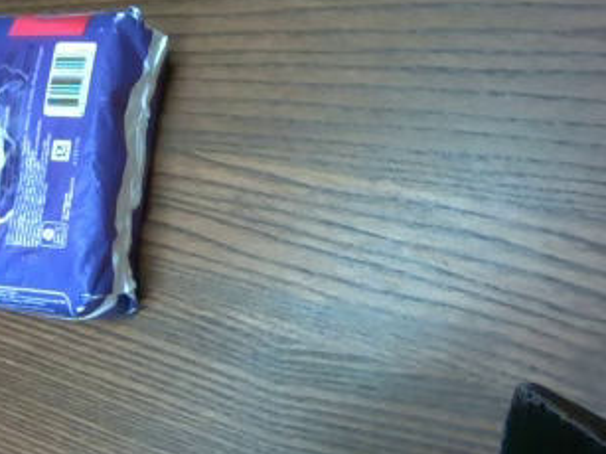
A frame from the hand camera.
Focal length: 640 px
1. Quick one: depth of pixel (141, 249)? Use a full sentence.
Along the camera's viewing axis, pixel (141, 249) is 29 cm out.
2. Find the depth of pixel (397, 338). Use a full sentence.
The z-distance from the camera to pixel (397, 338) is 27 cm.
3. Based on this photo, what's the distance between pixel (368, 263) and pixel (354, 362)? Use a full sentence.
The estimated distance from pixel (354, 362) to pixel (368, 263) is 4 cm.
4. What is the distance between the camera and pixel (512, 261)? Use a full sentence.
In camera coordinates, pixel (512, 261) has a depth of 27 cm.
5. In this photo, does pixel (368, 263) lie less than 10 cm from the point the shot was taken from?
No.
